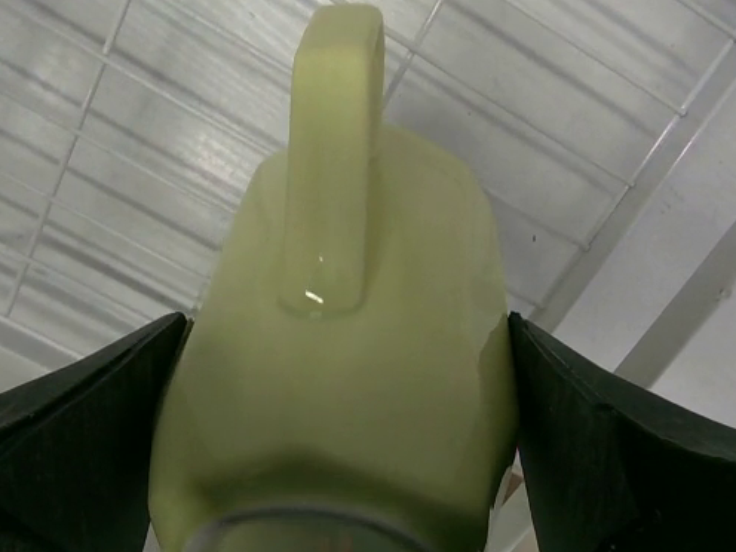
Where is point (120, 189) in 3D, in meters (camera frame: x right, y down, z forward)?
(-0.103, -0.036, 0.241)

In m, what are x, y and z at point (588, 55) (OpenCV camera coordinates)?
(0.084, -0.084, 0.219)

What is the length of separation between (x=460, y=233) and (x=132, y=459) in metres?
0.082

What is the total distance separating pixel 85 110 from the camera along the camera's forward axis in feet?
0.739

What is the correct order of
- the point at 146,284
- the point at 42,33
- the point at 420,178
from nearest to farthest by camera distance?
the point at 420,178 → the point at 42,33 → the point at 146,284

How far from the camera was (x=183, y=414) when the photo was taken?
100mm

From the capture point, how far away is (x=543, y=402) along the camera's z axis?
0.382 ft

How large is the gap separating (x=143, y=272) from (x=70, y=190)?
0.045 meters

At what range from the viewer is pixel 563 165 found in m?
0.235

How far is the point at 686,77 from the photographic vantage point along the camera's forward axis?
22.2 cm

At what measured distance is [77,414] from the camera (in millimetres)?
94

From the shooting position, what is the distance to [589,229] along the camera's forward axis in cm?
24.5

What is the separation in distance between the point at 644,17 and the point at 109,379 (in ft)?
0.718

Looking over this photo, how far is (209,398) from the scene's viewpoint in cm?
10.0

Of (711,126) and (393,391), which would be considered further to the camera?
(711,126)

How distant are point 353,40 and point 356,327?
0.162 feet

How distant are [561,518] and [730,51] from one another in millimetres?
200

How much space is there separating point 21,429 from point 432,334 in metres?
0.067

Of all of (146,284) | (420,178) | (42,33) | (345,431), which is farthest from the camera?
(146,284)

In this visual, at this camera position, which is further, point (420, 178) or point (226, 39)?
point (226, 39)

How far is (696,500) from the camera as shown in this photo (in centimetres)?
6.3

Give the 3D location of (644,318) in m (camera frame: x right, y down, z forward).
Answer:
(0.124, 0.019, 0.261)

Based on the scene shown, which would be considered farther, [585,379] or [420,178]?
[420,178]
